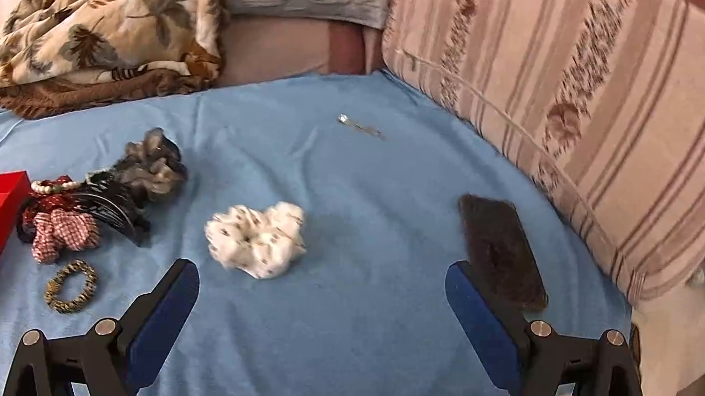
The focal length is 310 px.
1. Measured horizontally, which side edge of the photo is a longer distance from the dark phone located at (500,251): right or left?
left
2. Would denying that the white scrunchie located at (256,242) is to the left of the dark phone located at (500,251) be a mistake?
yes
